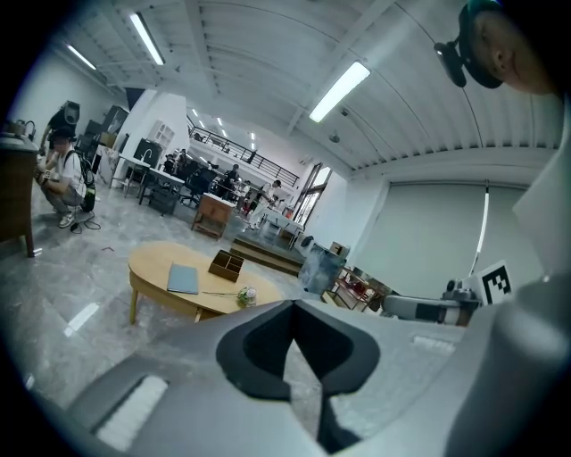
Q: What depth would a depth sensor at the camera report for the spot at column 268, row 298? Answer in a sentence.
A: I'd say 2.7ft.
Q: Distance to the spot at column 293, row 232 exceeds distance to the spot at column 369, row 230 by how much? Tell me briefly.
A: Roughly 5.8ft.
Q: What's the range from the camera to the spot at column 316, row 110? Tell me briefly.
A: About 4.6ft from the camera.
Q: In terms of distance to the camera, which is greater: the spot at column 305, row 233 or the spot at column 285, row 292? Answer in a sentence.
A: The spot at column 305, row 233 is further.
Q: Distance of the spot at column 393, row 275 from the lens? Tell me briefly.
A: Roughly 5.1ft from the viewpoint.
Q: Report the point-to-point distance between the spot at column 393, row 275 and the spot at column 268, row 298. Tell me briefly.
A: Estimated: 5.9ft.
